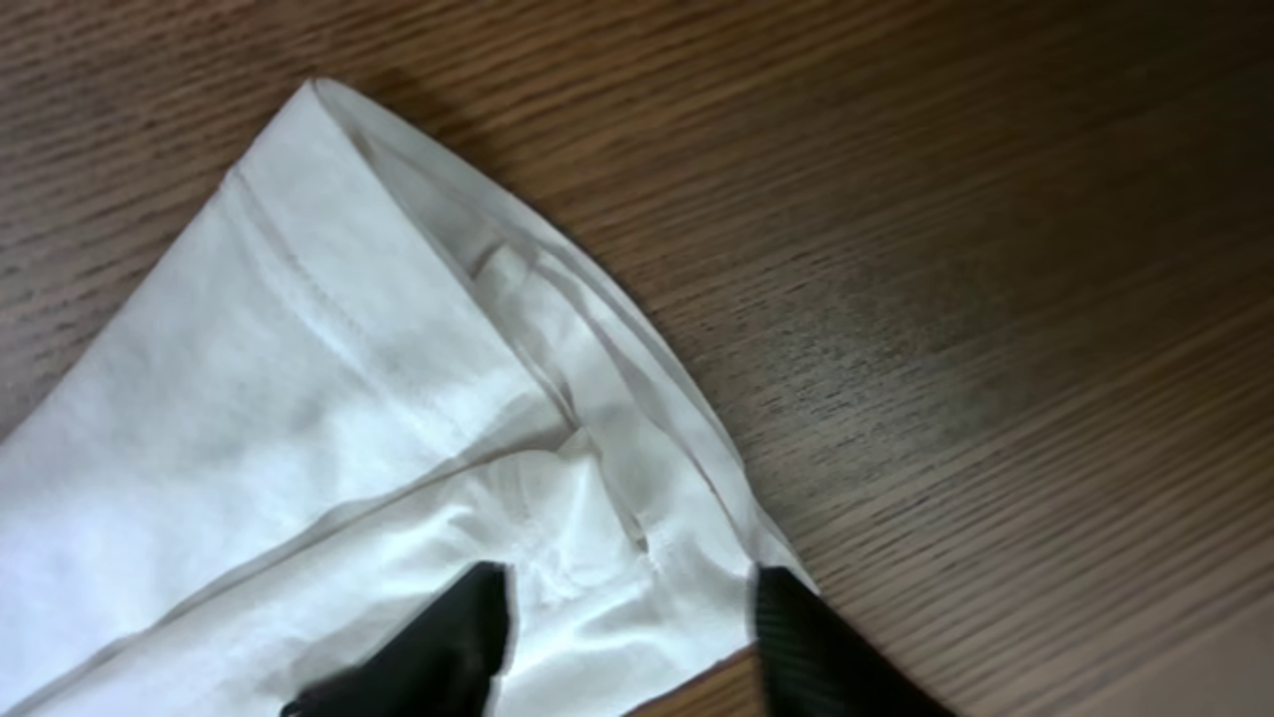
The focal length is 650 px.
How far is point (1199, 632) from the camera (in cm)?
25.6
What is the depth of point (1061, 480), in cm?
21.1
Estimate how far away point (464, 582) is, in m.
0.082
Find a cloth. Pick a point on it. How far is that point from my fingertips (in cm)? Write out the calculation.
Where the fingertips would meet: pixel (629, 593), depth ≈ 9.5 cm
Cloth: pixel (379, 401), depth ≈ 13.4 cm
Forward = object depth - fingertip depth = 13.4 - 9.5 = 3.9 cm
Right of the fingertips ≈ -5.2 cm
Down from the fingertips ≈ -2.5 cm
Distance = √(forward² + right² + down²) = √(3.9² + (-5.2)² + (-2.5)²) = 7.0 cm
